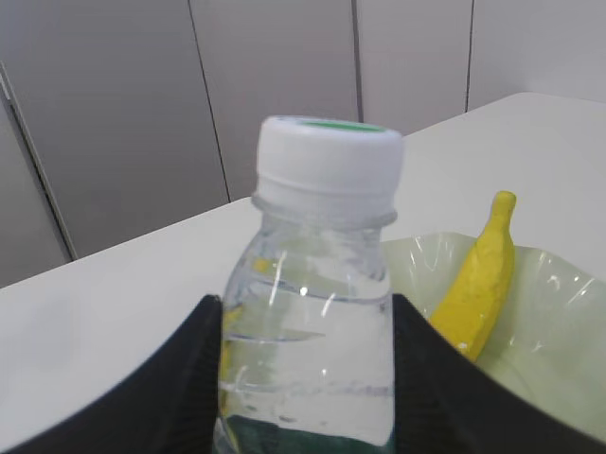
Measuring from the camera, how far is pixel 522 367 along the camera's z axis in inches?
12.79

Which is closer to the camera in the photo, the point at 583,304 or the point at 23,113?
the point at 583,304

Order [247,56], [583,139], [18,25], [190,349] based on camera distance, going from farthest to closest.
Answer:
[247,56]
[18,25]
[583,139]
[190,349]

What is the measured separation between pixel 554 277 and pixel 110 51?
2.959ft

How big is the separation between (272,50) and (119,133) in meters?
0.413

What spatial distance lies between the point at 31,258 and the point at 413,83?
929mm

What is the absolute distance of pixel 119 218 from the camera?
104.6cm

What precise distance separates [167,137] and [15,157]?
0.999ft

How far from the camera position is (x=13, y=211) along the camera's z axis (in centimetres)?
90.4

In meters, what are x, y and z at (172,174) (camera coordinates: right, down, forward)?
(-0.313, -0.080, 1.107)

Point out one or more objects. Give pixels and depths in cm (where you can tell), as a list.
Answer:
- yellow banana (478, 285): 33.6 cm
- water bottle (317, 313)
- pale green plate (559, 323): 32.5 cm

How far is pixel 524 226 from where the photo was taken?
1.607ft

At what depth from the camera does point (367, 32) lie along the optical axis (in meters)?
1.191

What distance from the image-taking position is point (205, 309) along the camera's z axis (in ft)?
0.346

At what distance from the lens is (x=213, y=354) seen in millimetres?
95

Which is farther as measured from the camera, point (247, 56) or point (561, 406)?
point (247, 56)

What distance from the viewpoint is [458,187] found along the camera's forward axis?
0.587 metres

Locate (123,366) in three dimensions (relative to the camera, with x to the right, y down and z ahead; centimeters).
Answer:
(-14.0, 12.2, 36.2)
